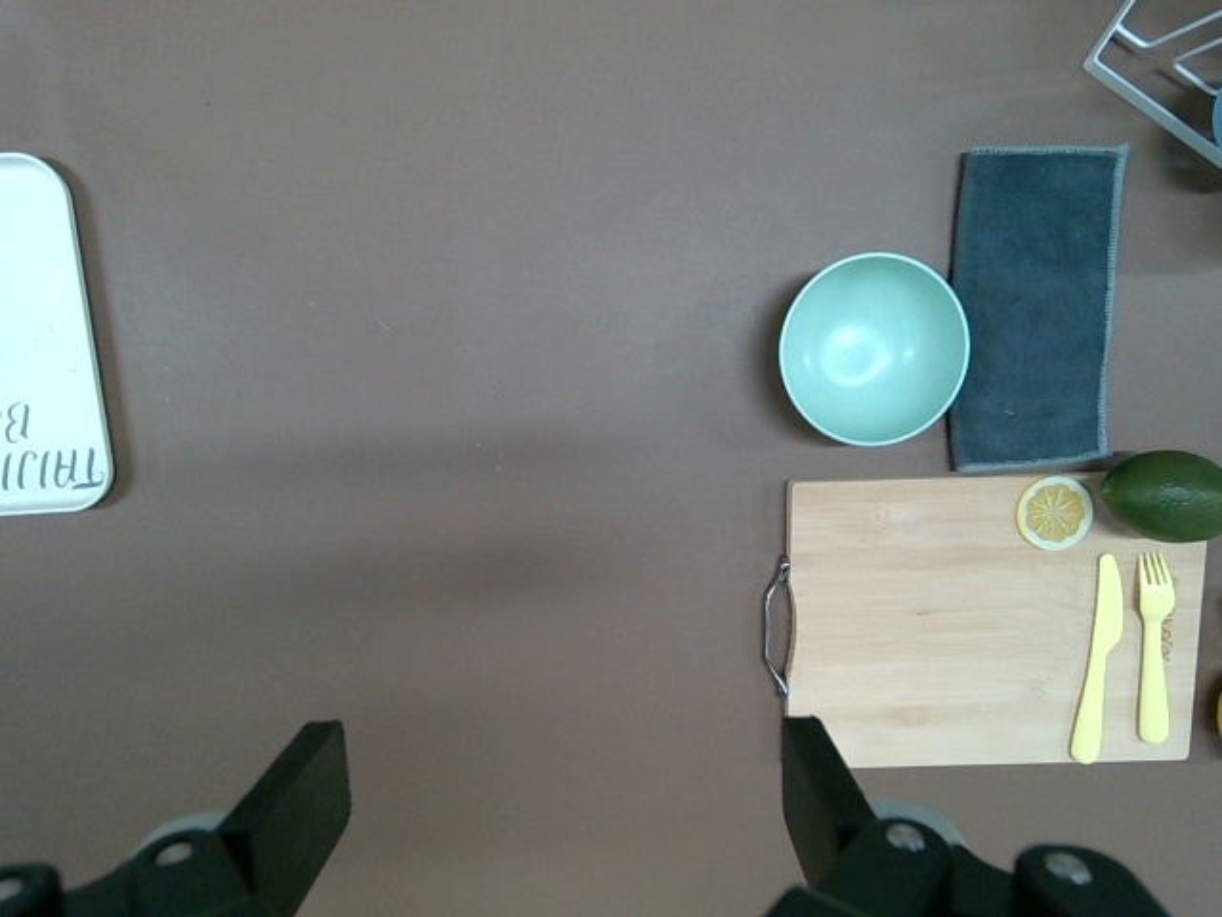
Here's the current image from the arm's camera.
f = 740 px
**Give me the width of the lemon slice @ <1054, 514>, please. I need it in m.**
approx. 0.060 m

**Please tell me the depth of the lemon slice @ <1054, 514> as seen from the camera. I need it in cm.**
approx. 56.8 cm

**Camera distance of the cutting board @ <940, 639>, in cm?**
approx. 58.3 cm

